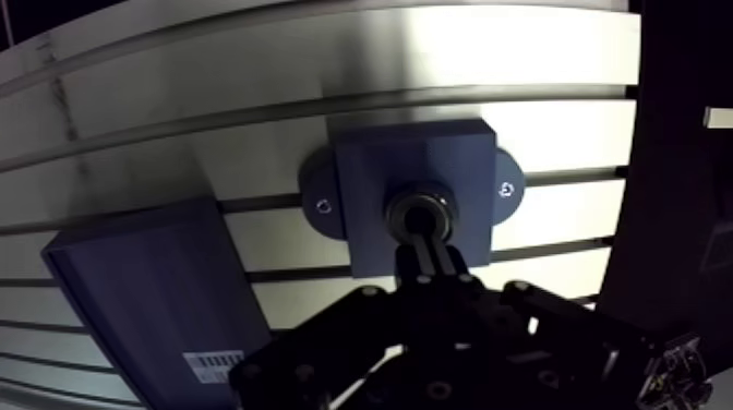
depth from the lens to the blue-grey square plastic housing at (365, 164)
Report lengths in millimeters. around 189 millimeters
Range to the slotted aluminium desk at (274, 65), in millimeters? around 192 millimeters
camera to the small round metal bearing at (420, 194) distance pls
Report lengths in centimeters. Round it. around 19 centimeters
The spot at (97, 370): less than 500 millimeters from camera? yes
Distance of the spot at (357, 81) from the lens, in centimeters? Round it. around 20 centimeters
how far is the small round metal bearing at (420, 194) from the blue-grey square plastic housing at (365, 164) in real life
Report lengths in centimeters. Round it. around 3 centimeters
